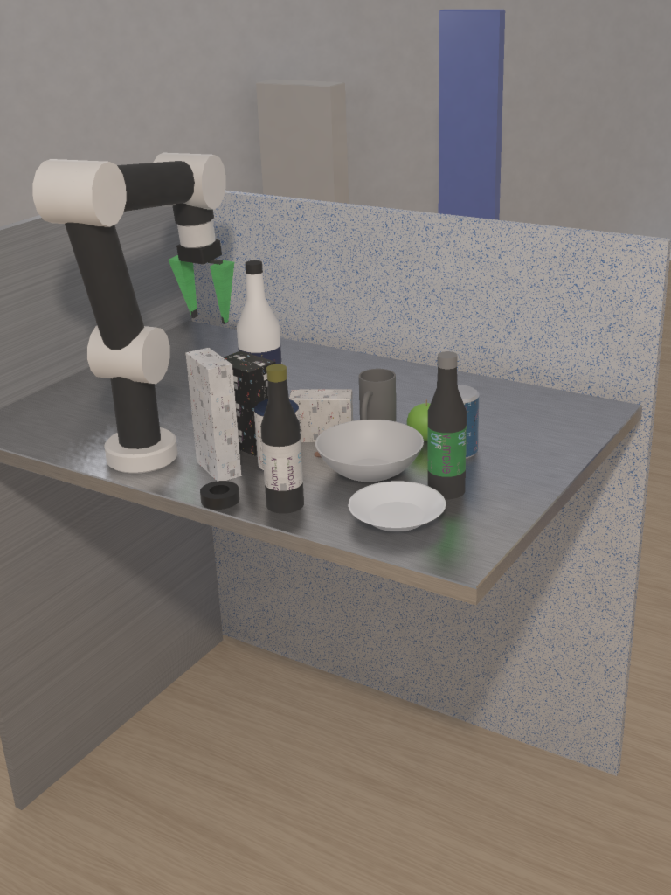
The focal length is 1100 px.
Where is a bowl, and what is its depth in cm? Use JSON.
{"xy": [370, 448], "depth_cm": 187.5}
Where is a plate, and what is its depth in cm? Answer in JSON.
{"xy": [397, 505], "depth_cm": 170.8}
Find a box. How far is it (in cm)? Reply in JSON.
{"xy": [214, 413], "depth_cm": 175.7}
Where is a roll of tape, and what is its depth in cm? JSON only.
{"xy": [219, 495], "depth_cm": 172.9}
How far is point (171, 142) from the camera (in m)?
5.015
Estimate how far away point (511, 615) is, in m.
2.426
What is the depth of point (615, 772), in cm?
243.9
